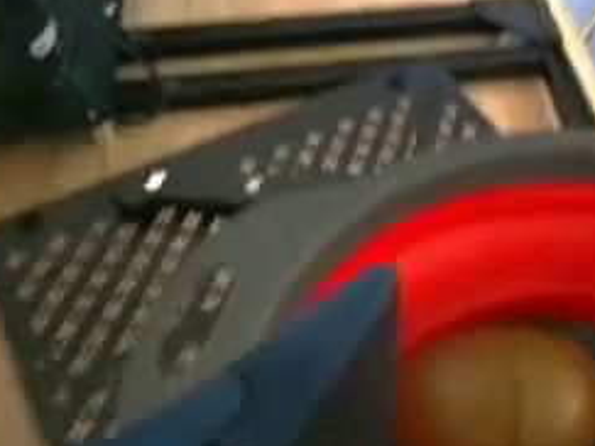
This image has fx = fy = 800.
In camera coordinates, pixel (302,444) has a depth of 68 mm.
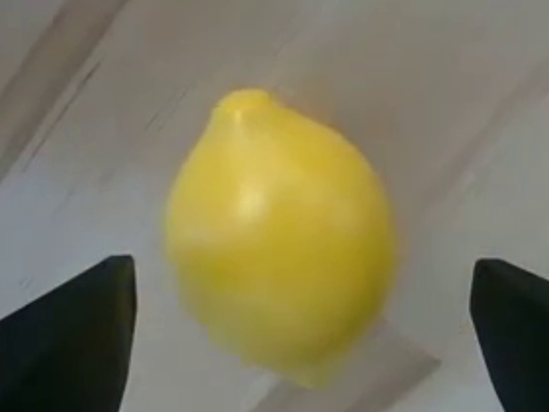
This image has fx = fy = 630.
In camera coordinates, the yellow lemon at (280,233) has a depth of 103 mm.
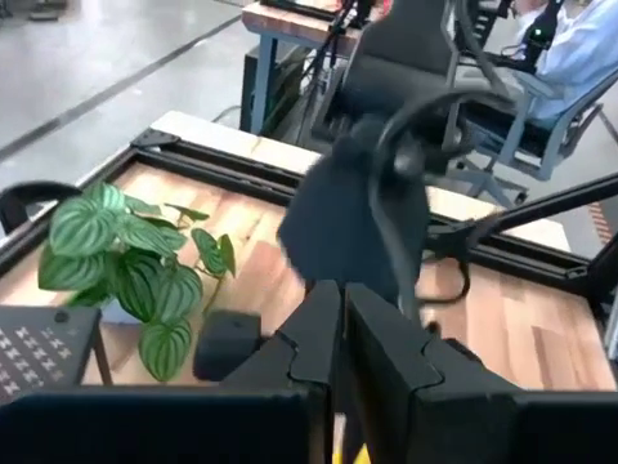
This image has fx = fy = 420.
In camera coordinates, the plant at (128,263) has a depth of 378 mm.
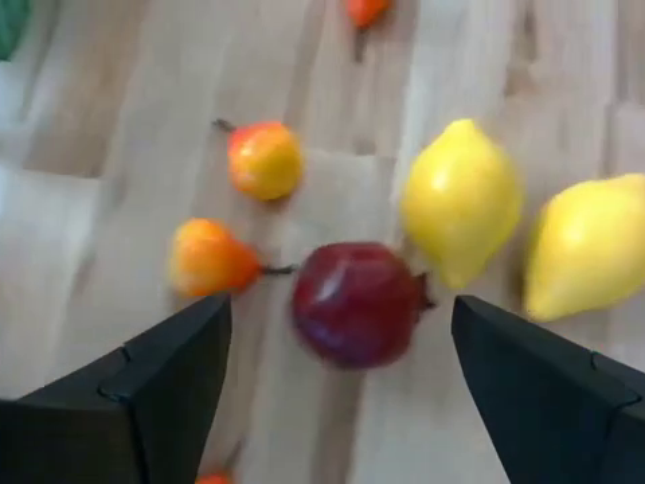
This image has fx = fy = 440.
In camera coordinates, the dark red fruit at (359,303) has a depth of 135 mm.
